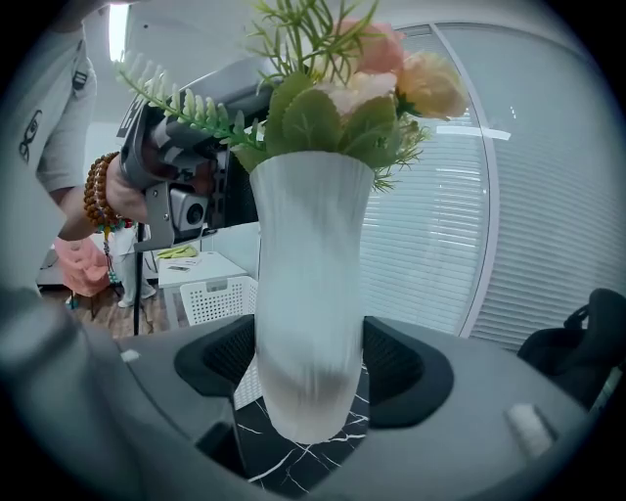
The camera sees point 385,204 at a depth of 55.0 cm.
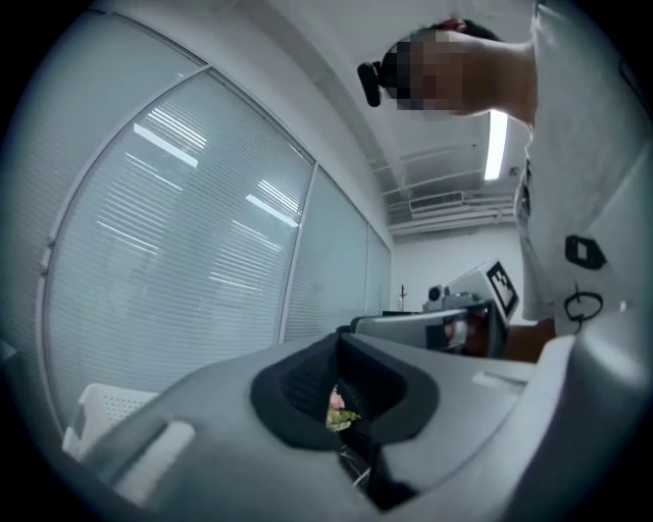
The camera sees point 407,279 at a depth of 273.1 cm.
